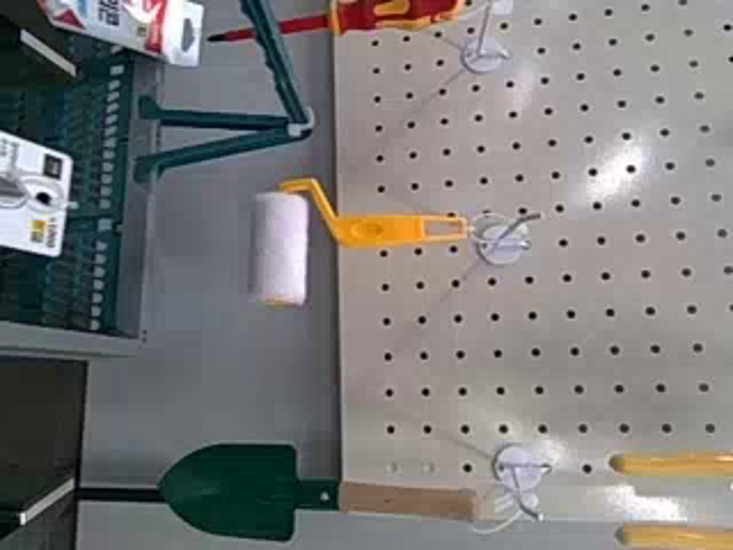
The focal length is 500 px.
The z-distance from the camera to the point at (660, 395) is 39 cm.
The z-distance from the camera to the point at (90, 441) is 45 cm.
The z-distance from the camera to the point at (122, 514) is 42 cm.
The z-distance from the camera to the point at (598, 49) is 44 cm.
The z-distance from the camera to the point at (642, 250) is 41 cm.
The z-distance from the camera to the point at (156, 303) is 47 cm.
